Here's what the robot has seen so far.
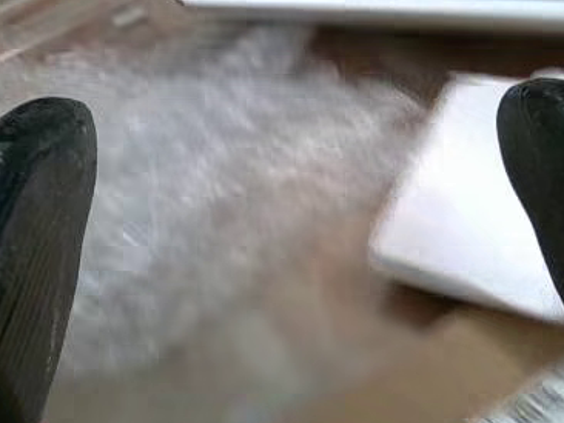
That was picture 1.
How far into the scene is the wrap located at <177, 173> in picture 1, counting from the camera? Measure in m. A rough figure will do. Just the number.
0.19
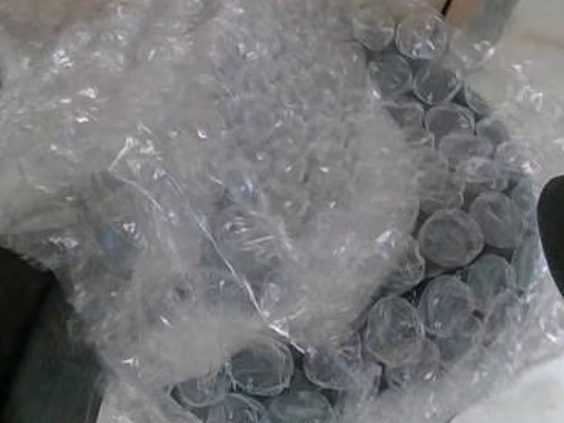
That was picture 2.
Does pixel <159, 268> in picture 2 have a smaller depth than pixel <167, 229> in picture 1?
Yes
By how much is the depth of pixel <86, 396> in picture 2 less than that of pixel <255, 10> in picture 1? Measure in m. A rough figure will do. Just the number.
0.16
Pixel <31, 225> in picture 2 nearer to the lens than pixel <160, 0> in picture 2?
Yes
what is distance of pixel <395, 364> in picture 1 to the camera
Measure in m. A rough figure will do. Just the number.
0.13
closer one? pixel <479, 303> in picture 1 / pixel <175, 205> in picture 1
pixel <479, 303> in picture 1
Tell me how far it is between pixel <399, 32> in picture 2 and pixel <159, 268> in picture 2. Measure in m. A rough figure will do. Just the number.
0.14
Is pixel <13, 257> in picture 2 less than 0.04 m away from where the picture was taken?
No
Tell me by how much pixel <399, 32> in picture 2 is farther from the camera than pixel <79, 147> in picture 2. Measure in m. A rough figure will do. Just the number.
0.10
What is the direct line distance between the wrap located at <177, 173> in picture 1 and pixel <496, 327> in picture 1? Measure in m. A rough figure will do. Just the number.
0.10
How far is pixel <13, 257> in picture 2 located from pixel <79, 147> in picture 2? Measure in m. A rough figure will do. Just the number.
0.03
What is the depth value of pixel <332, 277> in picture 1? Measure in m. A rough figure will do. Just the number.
0.16
